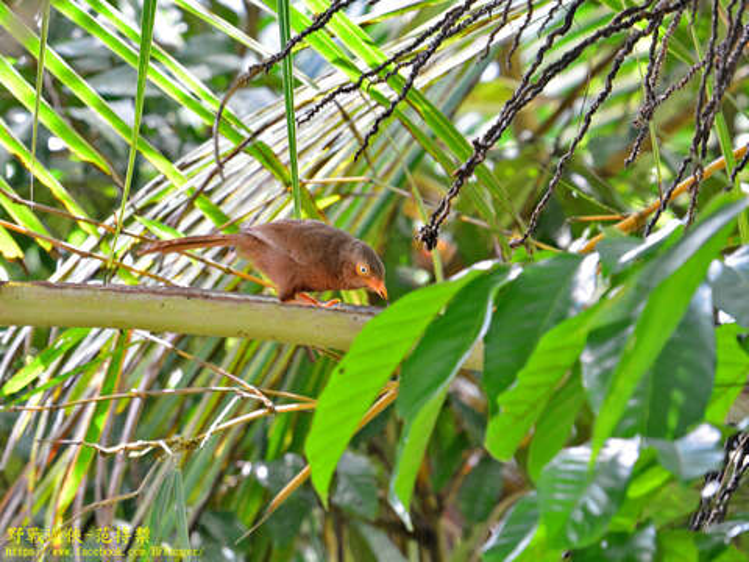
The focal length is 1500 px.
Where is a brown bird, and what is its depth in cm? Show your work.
Position in the image: (295, 258)
Endpoints: (145, 245), (383, 270)
Apparent size = √((383 − 145)² + (270 − 245)²) = 239 px
Real size ≈ 25.7 cm
Distance = focal length × real size / apparent size = 1500 × 25.7 / 239 = 161.3 cm
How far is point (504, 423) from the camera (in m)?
1.035
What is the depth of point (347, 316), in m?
1.314
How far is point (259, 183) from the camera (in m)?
1.744
